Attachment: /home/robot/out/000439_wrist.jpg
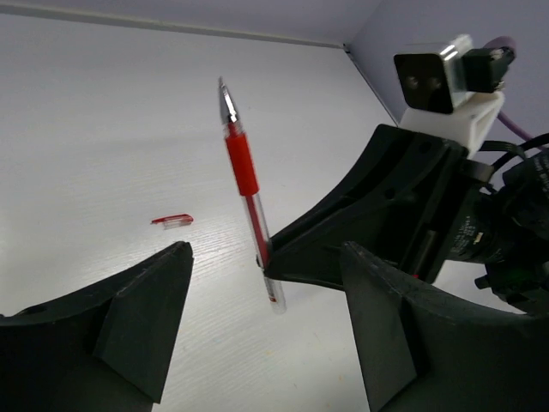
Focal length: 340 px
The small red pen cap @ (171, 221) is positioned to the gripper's left.
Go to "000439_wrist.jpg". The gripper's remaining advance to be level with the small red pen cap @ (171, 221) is 0.17 m.
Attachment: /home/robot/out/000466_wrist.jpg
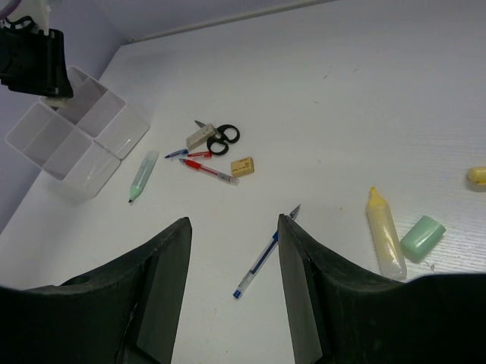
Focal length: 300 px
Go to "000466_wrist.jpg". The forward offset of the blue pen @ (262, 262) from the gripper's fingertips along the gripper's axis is 0.08 m.
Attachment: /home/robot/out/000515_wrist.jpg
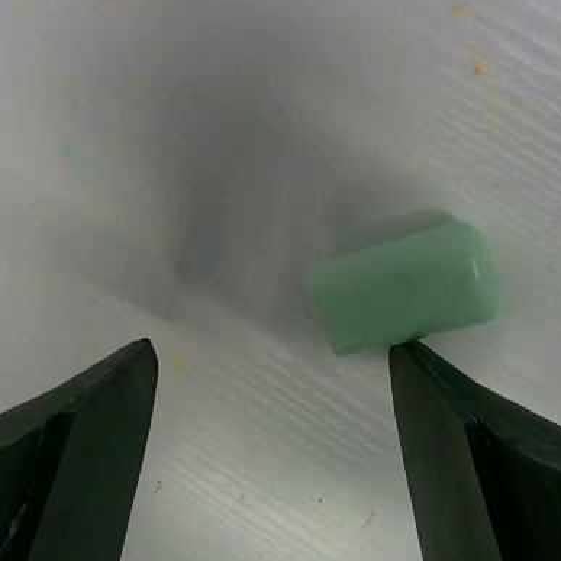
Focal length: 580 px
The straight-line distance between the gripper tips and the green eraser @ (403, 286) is 0.04 m.
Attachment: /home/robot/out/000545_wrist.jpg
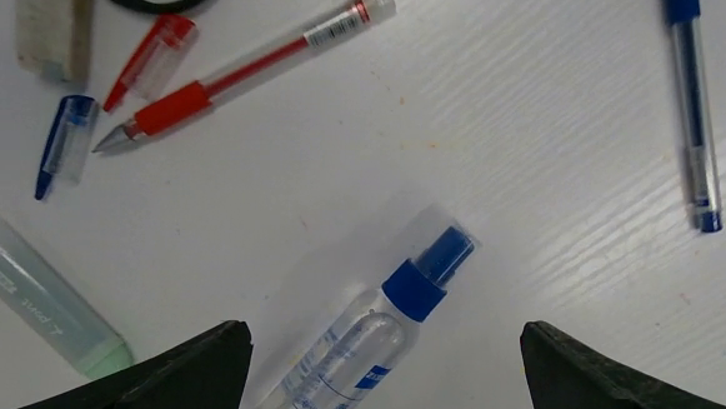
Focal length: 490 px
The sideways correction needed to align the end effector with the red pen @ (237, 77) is 0.06 m left.
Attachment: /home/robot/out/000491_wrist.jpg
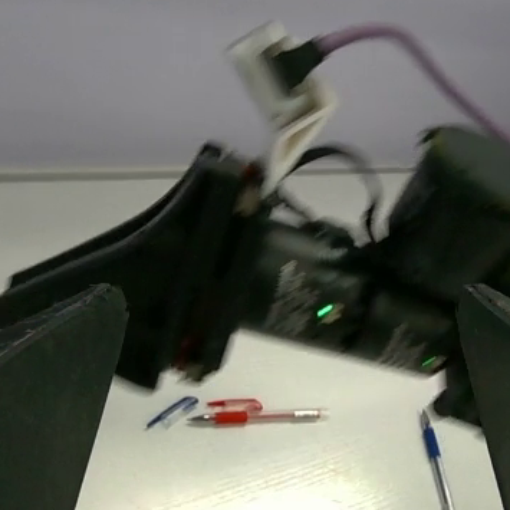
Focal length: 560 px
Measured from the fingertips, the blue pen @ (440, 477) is 0.45 m away.
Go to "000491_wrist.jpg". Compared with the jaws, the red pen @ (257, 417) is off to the left.
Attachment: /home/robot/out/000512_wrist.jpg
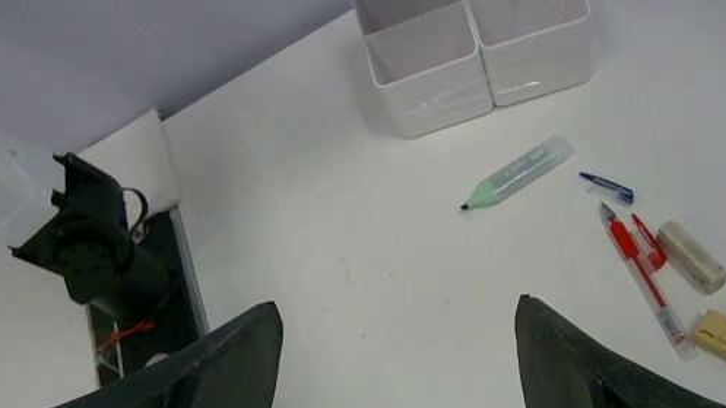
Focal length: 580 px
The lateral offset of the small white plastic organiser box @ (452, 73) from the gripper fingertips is 0.04 m right.
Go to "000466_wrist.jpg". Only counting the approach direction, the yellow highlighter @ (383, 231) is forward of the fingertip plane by 0.08 m.
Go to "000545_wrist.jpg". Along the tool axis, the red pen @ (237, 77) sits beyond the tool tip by 0.10 m.
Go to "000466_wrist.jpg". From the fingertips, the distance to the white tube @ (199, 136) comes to 0.38 m.
